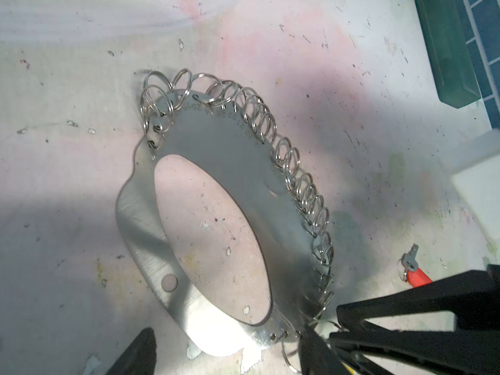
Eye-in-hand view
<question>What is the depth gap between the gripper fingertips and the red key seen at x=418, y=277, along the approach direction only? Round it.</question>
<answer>About 11 cm, forward only.</answer>
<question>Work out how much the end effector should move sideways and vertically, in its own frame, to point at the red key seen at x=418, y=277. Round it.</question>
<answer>The gripper should go 19 cm right and 7 cm down.</answer>
